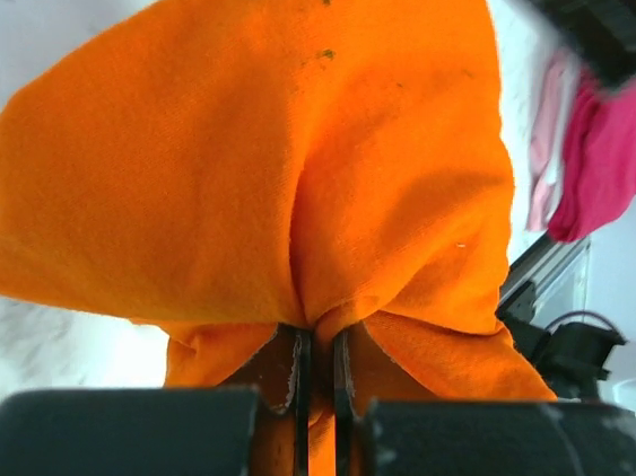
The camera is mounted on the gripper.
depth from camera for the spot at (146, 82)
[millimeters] 112mm or so.
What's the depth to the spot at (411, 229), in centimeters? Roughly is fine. Maybe 11cm.
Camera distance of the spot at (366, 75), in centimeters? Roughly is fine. Its depth is about 11cm.
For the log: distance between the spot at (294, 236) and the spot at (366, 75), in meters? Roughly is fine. roughly 0.04m
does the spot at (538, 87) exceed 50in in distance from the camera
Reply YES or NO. NO
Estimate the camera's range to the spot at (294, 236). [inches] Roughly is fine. It's 4in away.
